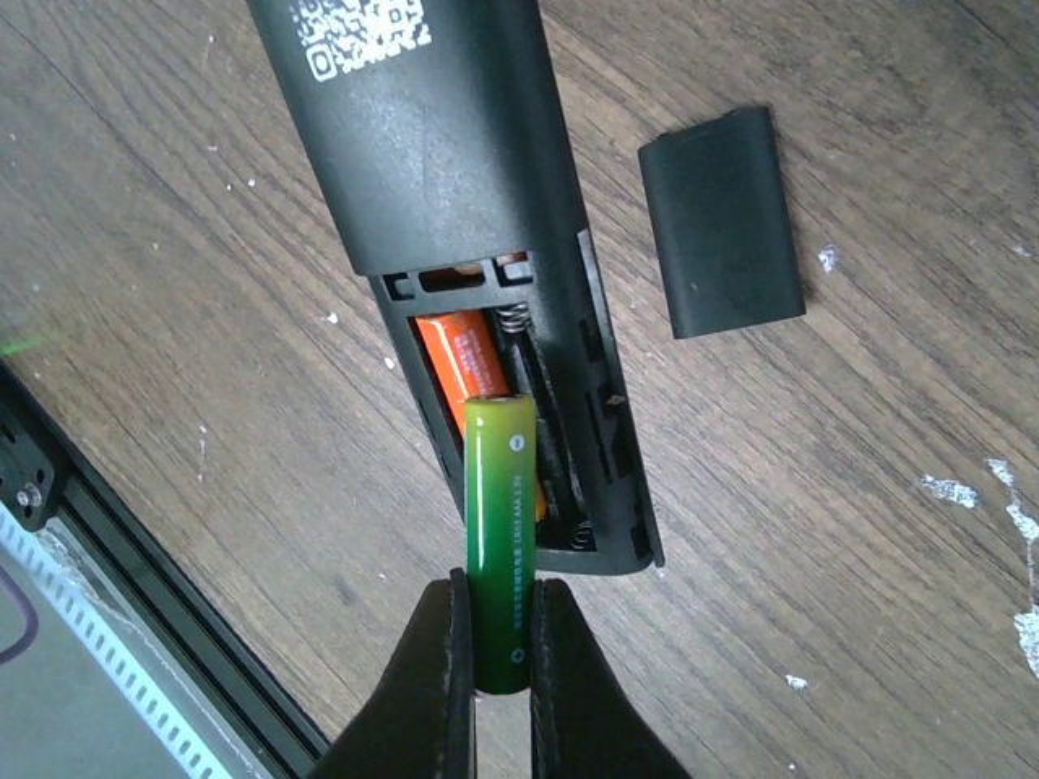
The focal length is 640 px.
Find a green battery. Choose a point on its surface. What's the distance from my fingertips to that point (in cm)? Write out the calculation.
Where the fingertips would meet: at (526, 618), depth: about 9.5 cm
Green battery: at (499, 422), depth: about 8.6 cm
Ahead = object depth - fingertip depth = 8.6 - 9.5 = -0.9 cm
Right of the fingertips: about -0.4 cm
Down from the fingertips: about -3.0 cm
Straight-line distance = sqrt(ahead^2 + right^2 + down^2) = sqrt((-0.9)^2 + (-0.4)^2 + (-3.0)^2) = 3.2 cm
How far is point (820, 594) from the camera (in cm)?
20.9
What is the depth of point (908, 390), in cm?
18.5
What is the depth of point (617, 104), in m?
0.201
